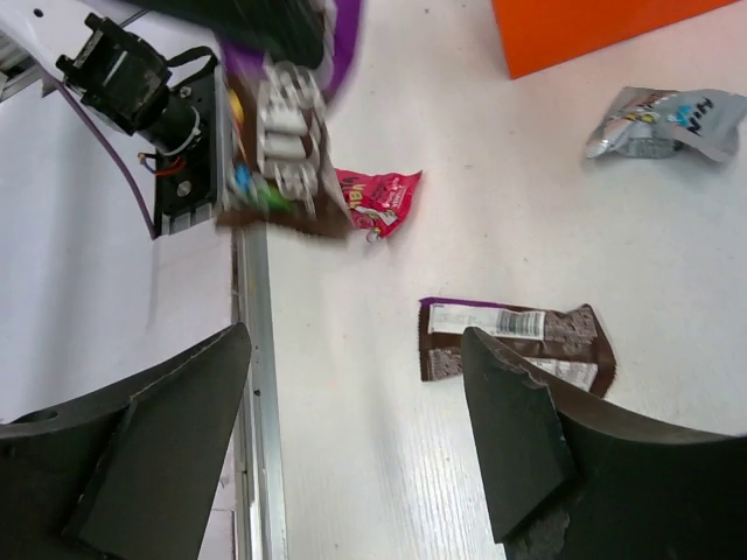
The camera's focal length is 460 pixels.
| fingertip distance (the purple candy pack at (242, 61)) | 4 inches |
